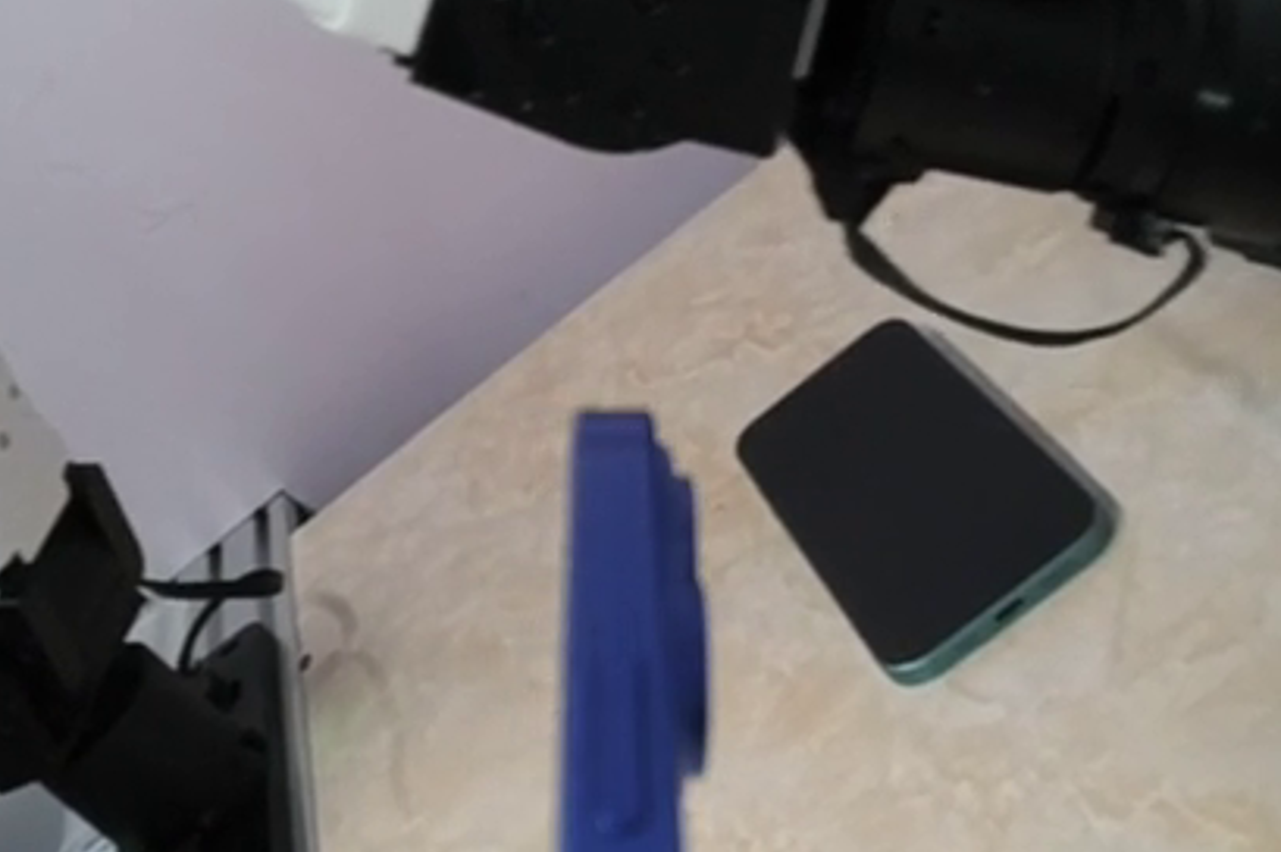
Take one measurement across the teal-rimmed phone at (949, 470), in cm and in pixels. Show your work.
Real size ~ 7.4 cm
Edges: (814, 569), (1024, 416)
Size in the image = sqrt((1024 - 814)**2 + (569 - 416)**2) = 260 px
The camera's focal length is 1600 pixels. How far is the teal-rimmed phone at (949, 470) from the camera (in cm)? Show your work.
Distance from the camera = focal length * real size / size in the image = 1600 * 7.4 / 260 = 45.5 cm
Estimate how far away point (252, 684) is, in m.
0.62
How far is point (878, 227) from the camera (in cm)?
58.9
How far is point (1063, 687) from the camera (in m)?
0.38
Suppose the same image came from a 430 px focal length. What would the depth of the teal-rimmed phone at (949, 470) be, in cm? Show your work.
Distance from the camera = focal length * real size / size in the image = 430 * 7.4 / 260 = 12.2 cm
